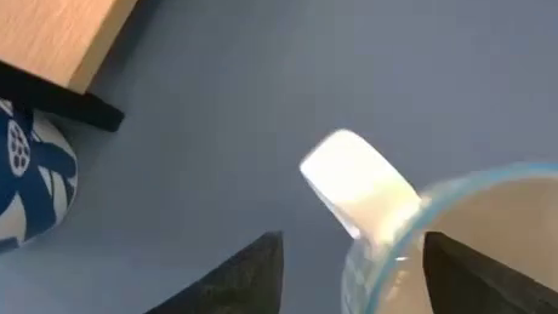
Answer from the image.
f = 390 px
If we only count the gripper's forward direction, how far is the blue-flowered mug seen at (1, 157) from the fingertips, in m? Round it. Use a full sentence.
The forward offset of the blue-flowered mug seen at (1, 157) from the gripper's fingertips along the gripper's axis is 0.03 m.
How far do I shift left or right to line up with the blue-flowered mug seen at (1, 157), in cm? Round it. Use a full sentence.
The sideways correction needed to align the end effector with the blue-flowered mug seen at (1, 157) is 12 cm to the left.
